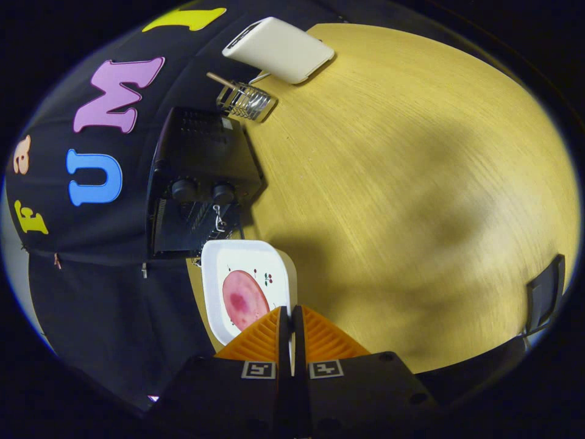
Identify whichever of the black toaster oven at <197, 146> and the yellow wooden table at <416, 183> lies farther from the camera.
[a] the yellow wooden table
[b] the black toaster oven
[b] the black toaster oven
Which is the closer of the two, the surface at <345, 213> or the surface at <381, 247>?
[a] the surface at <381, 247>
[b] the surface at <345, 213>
[a] the surface at <381, 247>
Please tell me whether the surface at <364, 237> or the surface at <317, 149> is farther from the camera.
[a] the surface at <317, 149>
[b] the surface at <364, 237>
[a] the surface at <317, 149>
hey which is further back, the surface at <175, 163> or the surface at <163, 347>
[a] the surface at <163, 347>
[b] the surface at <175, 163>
[a] the surface at <163, 347>
